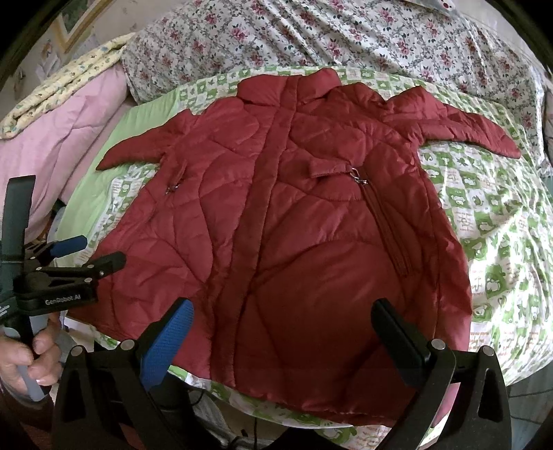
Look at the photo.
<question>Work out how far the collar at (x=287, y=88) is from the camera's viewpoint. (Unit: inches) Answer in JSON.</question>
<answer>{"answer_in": 17.4}</answer>
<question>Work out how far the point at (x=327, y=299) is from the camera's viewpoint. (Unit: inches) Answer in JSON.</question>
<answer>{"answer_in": 7.3}</answer>
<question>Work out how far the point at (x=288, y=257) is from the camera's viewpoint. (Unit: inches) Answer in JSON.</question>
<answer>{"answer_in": 9.2}</answer>
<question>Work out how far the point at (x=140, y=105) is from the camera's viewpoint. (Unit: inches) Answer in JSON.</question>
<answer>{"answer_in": 25.5}</answer>
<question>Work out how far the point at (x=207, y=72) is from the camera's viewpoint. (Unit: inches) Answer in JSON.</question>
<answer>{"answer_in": 20.4}</answer>
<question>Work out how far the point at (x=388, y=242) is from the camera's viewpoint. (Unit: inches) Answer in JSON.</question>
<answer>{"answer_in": 8.0}</answer>
